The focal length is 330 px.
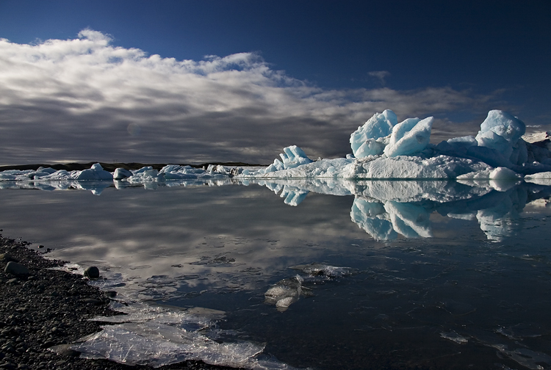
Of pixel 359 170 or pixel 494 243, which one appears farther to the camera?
pixel 359 170

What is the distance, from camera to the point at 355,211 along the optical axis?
10.2m

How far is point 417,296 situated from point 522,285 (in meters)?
1.32

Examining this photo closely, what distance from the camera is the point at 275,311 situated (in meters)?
3.29

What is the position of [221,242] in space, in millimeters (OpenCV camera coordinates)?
(-1068, 1140, 6469)

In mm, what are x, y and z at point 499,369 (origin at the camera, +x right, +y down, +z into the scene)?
(1541, 1273, 2254)

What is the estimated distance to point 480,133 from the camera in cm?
3347

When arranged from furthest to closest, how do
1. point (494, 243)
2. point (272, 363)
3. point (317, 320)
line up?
point (494, 243), point (317, 320), point (272, 363)

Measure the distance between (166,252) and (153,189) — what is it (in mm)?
22316

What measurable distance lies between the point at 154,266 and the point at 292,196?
12.6 metres

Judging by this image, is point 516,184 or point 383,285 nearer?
point 383,285

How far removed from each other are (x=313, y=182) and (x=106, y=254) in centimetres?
3086

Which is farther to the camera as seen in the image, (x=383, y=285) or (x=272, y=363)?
(x=383, y=285)

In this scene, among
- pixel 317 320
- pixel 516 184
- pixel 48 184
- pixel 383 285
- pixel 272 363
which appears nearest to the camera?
pixel 272 363

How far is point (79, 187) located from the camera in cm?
3195

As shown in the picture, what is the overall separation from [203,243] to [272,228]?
1.93m

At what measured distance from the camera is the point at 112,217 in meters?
10.3

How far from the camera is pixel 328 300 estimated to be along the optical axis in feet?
11.5

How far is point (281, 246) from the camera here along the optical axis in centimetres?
599

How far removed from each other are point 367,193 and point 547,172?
88.5 ft

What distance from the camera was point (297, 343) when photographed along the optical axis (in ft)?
8.79

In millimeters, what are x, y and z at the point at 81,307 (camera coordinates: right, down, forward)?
(-2056, 1307, 3475)

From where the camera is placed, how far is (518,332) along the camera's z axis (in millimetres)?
2719
